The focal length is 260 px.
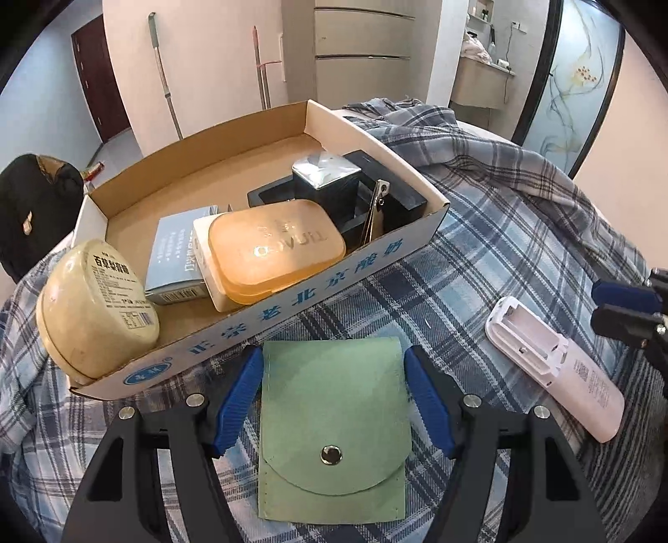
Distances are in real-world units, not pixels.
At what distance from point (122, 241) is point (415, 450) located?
25.5 centimetres

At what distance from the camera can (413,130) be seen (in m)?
0.218

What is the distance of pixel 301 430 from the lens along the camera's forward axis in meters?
0.102

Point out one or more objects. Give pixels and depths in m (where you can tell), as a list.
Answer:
- cardboard box (292, 301): 0.119 m
- green snap pouch (334, 422): 0.104 m
- orange soap case (276, 251): 0.107 m
- plaid cloth (480, 251): 0.170 m
- pale blue carton (178, 259): 0.130 m
- round cream tin (96, 309)

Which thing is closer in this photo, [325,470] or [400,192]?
[325,470]

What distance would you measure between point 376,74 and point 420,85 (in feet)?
1.499

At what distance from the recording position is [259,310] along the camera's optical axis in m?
0.108

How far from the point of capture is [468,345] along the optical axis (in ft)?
0.429

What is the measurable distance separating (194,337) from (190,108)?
4.957 feet

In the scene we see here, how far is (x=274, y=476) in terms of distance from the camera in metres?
0.090

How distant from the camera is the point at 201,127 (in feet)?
3.687

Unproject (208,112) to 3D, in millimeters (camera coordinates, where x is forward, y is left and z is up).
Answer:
(1079, 700, 948)

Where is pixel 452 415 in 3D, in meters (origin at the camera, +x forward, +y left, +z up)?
(0.067, -0.037, -0.042)

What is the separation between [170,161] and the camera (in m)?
0.179

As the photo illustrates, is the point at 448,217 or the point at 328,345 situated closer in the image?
the point at 328,345

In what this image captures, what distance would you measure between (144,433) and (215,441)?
2.6 cm

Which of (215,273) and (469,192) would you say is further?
(469,192)

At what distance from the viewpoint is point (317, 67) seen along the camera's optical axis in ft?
2.679
